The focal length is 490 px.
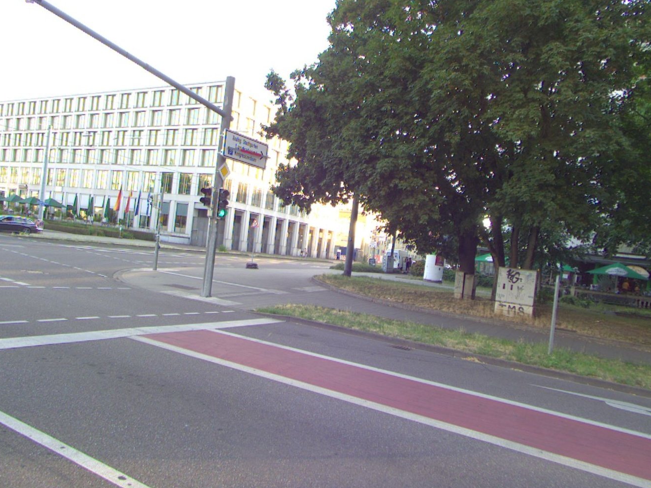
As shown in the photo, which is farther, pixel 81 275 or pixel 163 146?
pixel 163 146

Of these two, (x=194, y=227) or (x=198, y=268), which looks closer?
(x=198, y=268)

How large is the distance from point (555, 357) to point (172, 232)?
220 ft

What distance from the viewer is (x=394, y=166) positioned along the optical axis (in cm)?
1387

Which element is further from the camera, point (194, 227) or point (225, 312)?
point (194, 227)

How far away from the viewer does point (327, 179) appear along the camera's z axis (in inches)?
682

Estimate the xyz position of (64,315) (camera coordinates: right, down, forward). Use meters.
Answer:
(-4.66, 1.23, 8.40)

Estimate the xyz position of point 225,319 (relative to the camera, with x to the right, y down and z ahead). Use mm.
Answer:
(-2271, 1650, 10937)

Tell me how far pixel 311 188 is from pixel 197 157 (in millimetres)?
55440

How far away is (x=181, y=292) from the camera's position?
592 inches

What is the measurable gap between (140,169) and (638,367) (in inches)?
2945

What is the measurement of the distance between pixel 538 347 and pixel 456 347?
2.06 m

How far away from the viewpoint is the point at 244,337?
8816 mm

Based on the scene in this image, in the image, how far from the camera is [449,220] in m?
19.8

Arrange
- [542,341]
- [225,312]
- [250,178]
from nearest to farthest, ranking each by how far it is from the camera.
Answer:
[225,312]
[542,341]
[250,178]

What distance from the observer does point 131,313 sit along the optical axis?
987 cm

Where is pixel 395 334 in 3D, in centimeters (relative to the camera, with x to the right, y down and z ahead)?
(158, 199, 1117)

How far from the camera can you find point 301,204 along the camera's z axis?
1882 centimetres

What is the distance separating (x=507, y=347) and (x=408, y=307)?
6.05m

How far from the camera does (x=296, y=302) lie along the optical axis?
51.0ft

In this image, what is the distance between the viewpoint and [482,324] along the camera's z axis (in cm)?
1517

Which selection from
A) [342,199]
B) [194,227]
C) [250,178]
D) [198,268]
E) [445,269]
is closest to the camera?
[342,199]

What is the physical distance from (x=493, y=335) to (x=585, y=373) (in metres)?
4.04
